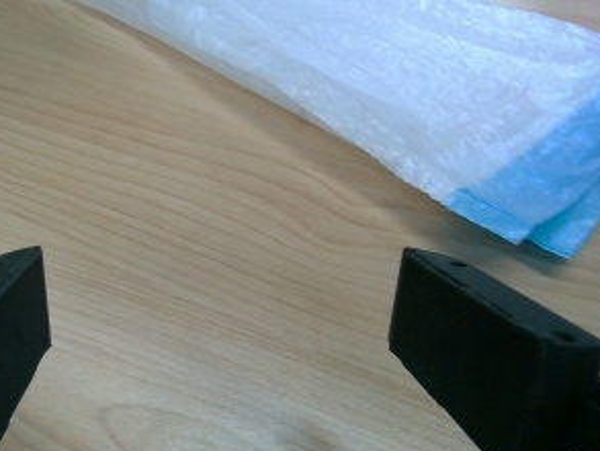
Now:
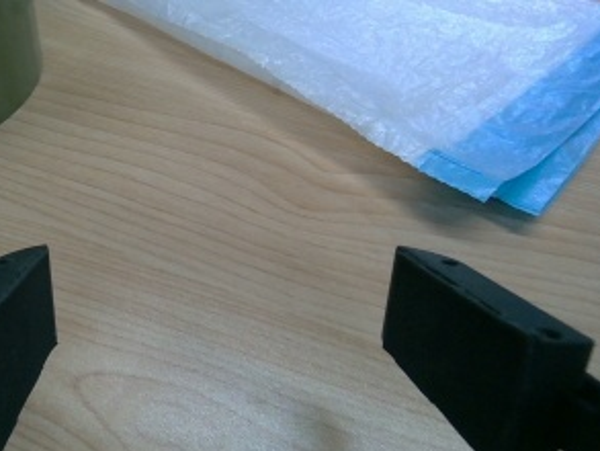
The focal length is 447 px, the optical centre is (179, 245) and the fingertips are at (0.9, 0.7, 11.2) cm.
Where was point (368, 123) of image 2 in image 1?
[396, 158]
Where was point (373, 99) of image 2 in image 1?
[401, 133]
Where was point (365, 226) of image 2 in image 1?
[392, 262]
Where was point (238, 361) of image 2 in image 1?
[265, 399]
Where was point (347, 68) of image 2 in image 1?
[374, 100]
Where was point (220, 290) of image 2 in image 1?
[247, 323]
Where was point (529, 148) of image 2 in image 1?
[559, 189]
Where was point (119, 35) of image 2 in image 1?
[147, 59]
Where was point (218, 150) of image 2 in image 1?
[244, 179]
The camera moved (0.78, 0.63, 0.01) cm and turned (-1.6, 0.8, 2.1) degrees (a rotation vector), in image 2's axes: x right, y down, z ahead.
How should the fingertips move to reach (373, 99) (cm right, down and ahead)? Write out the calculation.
Match in image 1: (401, 133)
Lens distortion: small
Corrected for the turn = (401, 133) rotated by (1.6, -0.8, -2.1) degrees = (390, 112)
Shift in x = 390 - 373 = 17 px
Pixels from centre = 390 - 179 = 211 px
Depth = (focal length × move right - pixels from centre × move ahead) / shift = (447 × 0.78 - 211 × 0.01) / 17 = (348.66 - 2.11) / 17 = 346.55 / 17 = 20.4 cm
Right of the camera ≈ 9.0 cm
Down from the camera ≈ -6.7 cm
Offset = (right, down, depth) - fingertips = (9.0, -6.7, 20.4) - (0.9, 0.7, 11.2) = (8.1, -7.4, 9.2) cm
Between the fingers? no
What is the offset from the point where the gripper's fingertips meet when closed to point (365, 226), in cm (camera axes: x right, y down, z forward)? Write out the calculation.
Match in image 1: (392, 262)
Lens distortion: small
Corrected for the turn = (392, 262) rotated by (1.6, -0.8, -2.1) degrees = (385, 242)
Shift in x = 385 - 365 = 20 px
Pixels from centre = 385 - 179 = 206 px
Depth = (focal length × move right - pixels from centre × move ahead) / shift = (447 × 0.78 - 206 × 0.01) / 20 = (348.66 - 2.06) / 20 = 346.6 / 20 = 17.3 cm
Right of the camera = (x - centre x) × depth / focal length = (365 - 179) × 17.3 / 447 = 7.2 cm
Down from the camera = (y - centre y) × depth / focal length = (226 - 245) × 17.3 / 447 = -0.7 cm
Offset = (right, down, depth) - fingertips = (7.2, -0.7, 17.3) - (0.9, 0.7, 11.2) = (6.3, -1.4, 6.1) cm
Between the fingers? no
